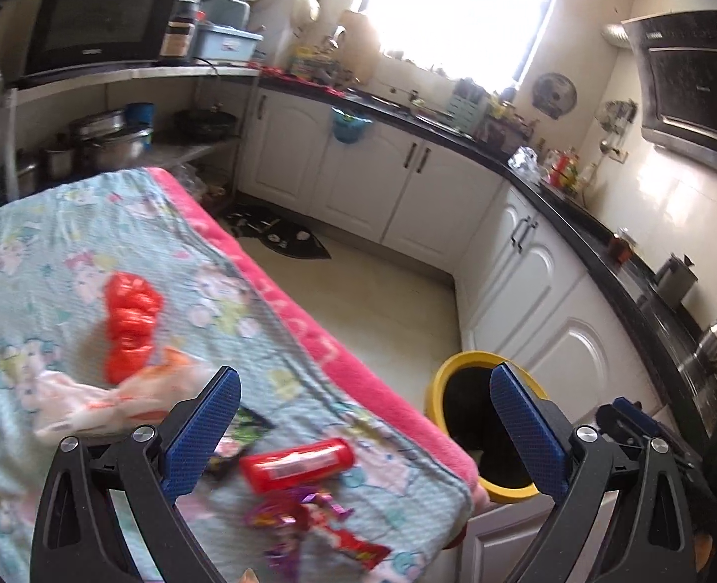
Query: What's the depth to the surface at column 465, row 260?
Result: Around 1.46 metres.
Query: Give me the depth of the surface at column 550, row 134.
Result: About 1.44 metres from the camera.
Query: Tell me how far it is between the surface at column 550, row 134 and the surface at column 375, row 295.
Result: 1.49 metres or so.
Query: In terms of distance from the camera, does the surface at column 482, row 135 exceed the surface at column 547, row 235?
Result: yes
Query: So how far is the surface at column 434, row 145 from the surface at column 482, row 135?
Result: Around 0.57 metres.
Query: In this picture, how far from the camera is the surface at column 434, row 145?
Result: Its depth is about 1.23 metres.
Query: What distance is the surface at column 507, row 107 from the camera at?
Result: About 1.41 metres from the camera.
